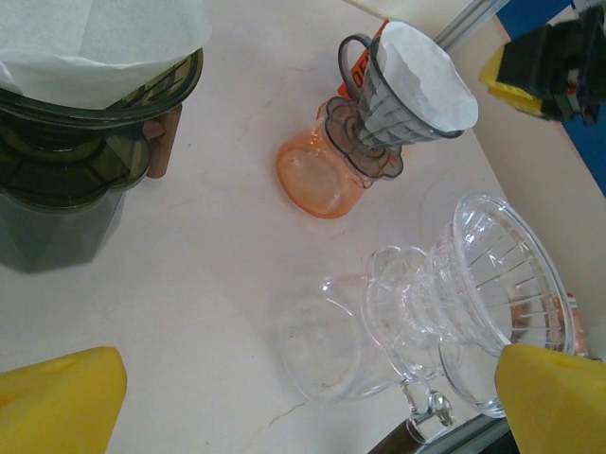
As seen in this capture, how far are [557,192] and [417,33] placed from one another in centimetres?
56.1

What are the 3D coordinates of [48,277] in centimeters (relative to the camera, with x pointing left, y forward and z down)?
(16.8, 24.3, 3.4)

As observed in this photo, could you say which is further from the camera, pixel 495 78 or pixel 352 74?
pixel 352 74

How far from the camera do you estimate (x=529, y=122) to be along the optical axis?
0.741 meters

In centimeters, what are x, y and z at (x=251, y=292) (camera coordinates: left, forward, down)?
(4.5, 32.2, 5.7)

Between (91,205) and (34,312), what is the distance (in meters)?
0.101

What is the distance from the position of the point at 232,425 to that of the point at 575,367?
0.247 metres

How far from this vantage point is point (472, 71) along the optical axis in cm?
83.1

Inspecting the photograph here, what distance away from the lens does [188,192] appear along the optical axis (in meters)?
0.331

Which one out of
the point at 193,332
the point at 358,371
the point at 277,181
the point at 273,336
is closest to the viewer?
the point at 193,332

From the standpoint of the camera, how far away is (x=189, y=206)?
32.5cm

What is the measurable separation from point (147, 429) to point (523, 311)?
9.83 inches

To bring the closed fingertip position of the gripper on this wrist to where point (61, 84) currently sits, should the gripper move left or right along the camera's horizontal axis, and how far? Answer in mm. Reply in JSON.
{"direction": "left", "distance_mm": 79}

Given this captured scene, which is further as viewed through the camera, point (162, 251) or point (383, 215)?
point (383, 215)

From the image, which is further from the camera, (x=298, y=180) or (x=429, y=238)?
(x=429, y=238)

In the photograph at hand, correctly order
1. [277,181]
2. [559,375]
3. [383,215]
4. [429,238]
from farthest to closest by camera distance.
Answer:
[429,238]
[383,215]
[277,181]
[559,375]

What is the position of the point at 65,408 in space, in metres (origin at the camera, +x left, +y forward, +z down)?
(0.047, 0.073, 0.036)

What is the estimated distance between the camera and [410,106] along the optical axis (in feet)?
0.887

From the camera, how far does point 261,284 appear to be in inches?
13.07

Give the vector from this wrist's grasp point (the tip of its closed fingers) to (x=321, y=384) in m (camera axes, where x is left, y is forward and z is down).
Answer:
(-0.014, 0.227, 0.102)

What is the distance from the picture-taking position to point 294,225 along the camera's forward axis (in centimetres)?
38.3

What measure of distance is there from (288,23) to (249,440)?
21.11 inches

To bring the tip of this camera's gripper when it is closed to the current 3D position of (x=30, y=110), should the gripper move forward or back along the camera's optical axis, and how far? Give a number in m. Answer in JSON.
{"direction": "forward", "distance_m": 0.025}

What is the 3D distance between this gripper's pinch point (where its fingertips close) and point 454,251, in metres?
0.120

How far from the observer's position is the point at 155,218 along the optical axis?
303 mm

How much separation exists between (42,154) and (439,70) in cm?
28.4

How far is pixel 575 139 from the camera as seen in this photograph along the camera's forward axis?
2.231 ft
